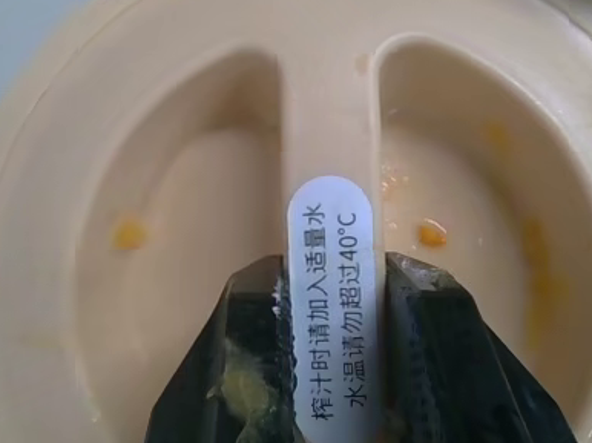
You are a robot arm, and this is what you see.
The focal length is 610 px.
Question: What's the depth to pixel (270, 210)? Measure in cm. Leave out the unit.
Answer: 11.1

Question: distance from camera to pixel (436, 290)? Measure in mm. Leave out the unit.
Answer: 84

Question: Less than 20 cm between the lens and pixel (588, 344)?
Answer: Yes

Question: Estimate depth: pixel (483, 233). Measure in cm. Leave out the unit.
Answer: 11.3

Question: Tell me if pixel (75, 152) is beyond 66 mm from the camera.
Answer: Yes

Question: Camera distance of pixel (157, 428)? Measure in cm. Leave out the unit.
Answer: 6.5

